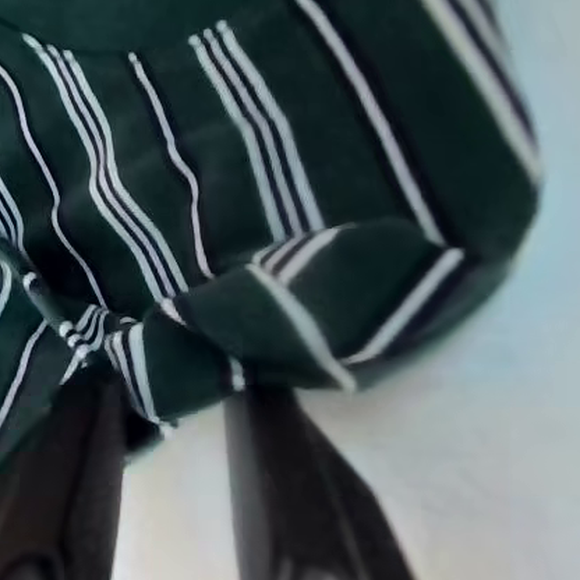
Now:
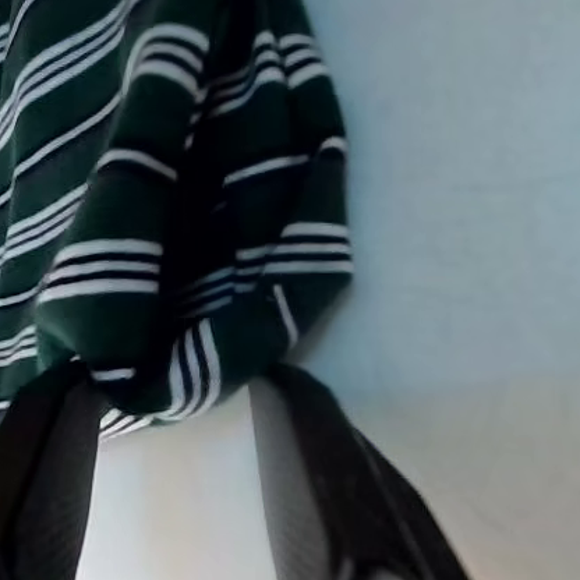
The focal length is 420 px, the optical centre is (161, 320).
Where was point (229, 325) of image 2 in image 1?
moved
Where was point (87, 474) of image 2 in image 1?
on the gripper
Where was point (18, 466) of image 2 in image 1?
on the gripper
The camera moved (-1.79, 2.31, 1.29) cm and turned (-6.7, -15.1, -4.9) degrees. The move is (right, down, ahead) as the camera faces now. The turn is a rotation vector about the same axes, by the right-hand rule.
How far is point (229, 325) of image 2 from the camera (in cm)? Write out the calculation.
Same point in image 1: it moved, so can't triangulate
Depth ≈ 8.7 cm
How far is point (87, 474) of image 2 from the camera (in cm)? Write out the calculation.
Same point in image 1: it moves with the camera, so can't triangulate
Depth ≈ 8.1 cm
